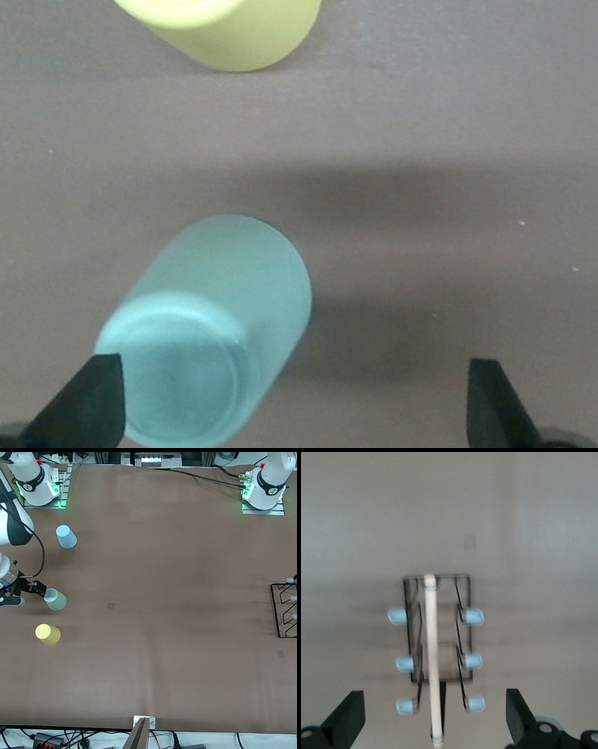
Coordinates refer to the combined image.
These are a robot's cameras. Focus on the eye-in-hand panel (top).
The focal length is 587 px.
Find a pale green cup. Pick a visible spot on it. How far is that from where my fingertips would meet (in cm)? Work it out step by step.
Where the fingertips would meet: pixel (301, 373), depth ≈ 16.4 cm
Pale green cup: pixel (209, 345), depth ≈ 18.4 cm
Forward = object depth - fingertip depth = 18.4 - 16.4 = 2.0 cm
Right of the fingertips ≈ -3.1 cm
Down from the fingertips ≈ -0.1 cm
Distance = sqrt(forward^2 + right^2 + down^2) = sqrt(2.0^2 + (-3.1)^2 + (-0.1)^2) = 3.7 cm
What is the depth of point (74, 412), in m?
0.12
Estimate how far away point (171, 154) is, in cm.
26.4
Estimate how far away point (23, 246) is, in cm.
27.1
